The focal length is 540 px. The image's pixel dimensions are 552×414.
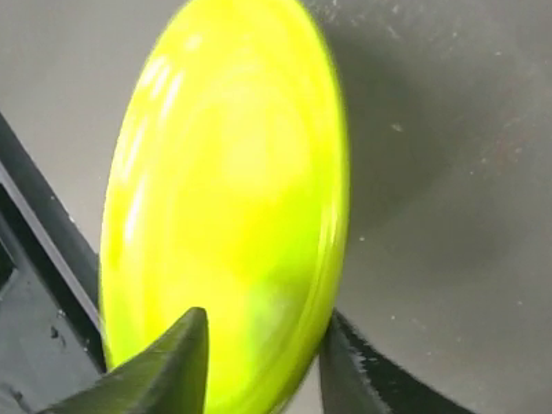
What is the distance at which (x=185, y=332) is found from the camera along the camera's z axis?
118 millimetres

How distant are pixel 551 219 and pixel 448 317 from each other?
0.045 m

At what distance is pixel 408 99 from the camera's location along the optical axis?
17.8 cm

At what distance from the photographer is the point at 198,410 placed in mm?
121

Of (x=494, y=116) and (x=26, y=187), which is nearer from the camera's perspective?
(x=494, y=116)

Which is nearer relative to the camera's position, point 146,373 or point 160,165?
point 146,373

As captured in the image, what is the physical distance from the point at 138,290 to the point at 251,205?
6.2cm

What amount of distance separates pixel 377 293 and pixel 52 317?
0.563ft

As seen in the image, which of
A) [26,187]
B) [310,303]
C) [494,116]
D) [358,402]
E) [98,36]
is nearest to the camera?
[358,402]

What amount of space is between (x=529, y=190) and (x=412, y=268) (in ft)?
0.146

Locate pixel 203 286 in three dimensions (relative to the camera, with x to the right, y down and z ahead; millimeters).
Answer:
(-25, 28, 186)

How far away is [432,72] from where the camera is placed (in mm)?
174

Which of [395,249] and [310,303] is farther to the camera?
[395,249]

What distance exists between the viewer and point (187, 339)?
0.114 metres

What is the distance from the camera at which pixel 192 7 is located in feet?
0.612

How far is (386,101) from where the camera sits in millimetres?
182

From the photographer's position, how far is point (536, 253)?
0.164m

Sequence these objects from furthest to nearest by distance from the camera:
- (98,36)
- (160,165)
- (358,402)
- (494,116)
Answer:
(98,36) → (160,165) → (494,116) → (358,402)

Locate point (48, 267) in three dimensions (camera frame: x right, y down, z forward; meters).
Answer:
(-0.117, 0.031, 0.275)

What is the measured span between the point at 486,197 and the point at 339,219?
6.7 centimetres

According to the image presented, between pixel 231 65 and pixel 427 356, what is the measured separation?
11.8 centimetres

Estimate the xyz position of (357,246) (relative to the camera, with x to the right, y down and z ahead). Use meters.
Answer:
(0.029, 0.014, 0.192)

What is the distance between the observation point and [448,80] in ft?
0.563
